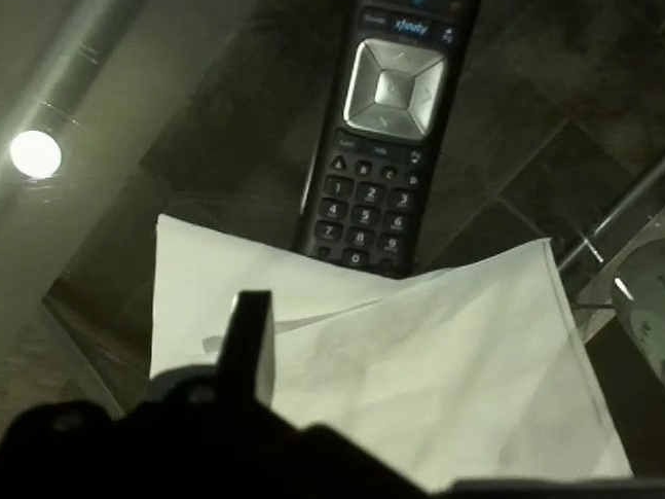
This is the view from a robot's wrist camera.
The point at <645, 276> vs the remote: is the first one nearer the camera? Return JSON. -> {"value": false}
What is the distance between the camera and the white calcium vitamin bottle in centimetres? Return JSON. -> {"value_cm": null}
